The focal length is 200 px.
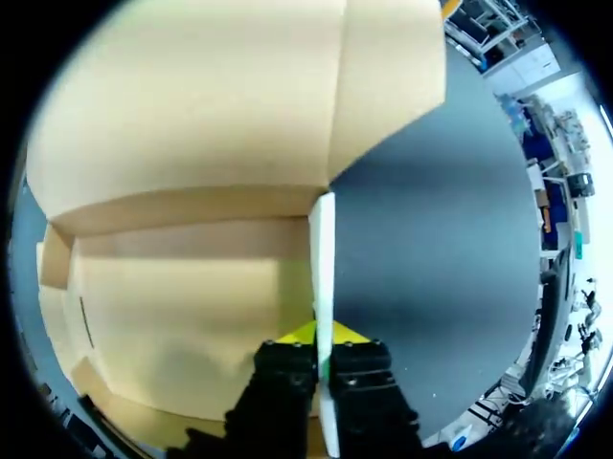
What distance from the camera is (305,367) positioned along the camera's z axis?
6.2 centimetres

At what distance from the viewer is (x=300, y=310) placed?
0.329 ft

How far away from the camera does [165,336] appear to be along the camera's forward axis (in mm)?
81

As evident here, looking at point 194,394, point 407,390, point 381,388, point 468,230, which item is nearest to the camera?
point 381,388

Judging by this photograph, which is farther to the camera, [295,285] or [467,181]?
[467,181]

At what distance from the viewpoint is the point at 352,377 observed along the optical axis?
61 millimetres

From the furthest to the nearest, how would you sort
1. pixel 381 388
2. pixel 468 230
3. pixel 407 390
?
pixel 468 230
pixel 407 390
pixel 381 388

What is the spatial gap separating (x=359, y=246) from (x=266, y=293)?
5.8cm

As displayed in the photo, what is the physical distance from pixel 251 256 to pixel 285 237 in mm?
20

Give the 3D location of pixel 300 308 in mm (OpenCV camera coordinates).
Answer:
(-10, 33, 100)

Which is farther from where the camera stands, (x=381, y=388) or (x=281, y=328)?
(x=281, y=328)

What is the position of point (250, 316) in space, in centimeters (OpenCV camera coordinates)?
(-3.6, 3.7, 9.5)

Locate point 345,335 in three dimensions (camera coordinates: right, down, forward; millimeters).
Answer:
(11, 38, 79)

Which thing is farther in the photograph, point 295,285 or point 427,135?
point 427,135

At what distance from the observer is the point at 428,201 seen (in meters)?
0.130

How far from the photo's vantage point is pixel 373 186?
4.70 inches

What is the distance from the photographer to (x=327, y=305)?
0.250 ft

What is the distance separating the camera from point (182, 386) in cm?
8.1

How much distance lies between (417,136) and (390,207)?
7.5cm

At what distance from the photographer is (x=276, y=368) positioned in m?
0.060

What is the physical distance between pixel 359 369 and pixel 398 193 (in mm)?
108

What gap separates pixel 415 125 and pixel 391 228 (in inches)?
3.86

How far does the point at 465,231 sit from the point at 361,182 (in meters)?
0.106
